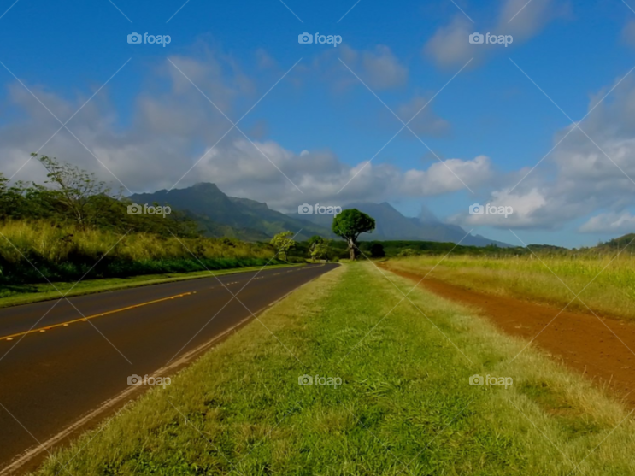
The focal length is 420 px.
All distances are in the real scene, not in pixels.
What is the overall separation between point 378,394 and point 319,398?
0.81 meters

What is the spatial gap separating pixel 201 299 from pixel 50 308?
529 cm

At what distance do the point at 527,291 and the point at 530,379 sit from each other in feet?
42.4

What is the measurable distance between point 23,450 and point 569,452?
507 cm

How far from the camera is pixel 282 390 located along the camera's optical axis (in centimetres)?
548

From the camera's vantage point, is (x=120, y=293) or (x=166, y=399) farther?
(x=120, y=293)

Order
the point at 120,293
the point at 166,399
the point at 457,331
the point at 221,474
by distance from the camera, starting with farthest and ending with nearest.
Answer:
1. the point at 120,293
2. the point at 457,331
3. the point at 166,399
4. the point at 221,474

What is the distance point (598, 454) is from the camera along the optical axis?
3.71m

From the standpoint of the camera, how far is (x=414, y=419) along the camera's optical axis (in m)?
4.62

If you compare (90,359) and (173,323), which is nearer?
(90,359)

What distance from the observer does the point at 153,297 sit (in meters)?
17.0

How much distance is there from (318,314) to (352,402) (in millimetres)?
7293

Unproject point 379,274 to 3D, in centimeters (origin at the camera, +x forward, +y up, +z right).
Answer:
(3573, -319, 514)

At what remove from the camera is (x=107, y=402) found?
515cm

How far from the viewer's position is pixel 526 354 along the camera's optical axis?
7.57 m

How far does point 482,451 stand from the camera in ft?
12.7

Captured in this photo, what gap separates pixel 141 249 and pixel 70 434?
32.0 meters

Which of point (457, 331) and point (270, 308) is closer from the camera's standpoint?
point (457, 331)

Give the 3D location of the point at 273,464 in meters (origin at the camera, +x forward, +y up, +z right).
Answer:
(3.58, -1.99, -0.38)

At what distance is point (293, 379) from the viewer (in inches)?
235

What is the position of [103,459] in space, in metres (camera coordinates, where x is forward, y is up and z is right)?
(3.49, -1.92, -1.85)

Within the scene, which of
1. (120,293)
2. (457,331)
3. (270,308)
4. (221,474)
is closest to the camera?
(221,474)

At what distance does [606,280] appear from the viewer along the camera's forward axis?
46.4ft
